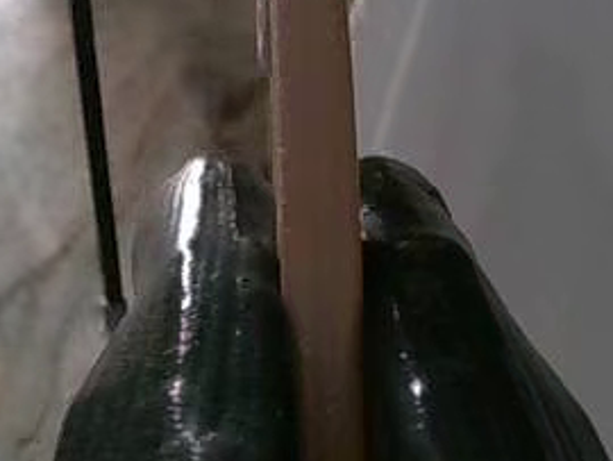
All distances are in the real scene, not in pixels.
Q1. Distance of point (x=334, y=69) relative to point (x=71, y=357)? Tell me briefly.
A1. Around 82 cm, point to point.

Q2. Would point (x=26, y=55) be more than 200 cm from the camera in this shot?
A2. No.

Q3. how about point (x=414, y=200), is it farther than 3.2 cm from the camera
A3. Yes.

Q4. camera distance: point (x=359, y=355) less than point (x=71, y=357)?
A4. Yes.

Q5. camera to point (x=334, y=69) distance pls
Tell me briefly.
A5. Roughly 8 cm.

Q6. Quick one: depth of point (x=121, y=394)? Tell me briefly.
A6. Approximately 6 cm.

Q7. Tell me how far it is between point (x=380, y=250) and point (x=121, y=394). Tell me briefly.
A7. Straight line: 2 cm.

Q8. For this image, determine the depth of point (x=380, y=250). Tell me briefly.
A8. Close to 7 cm.

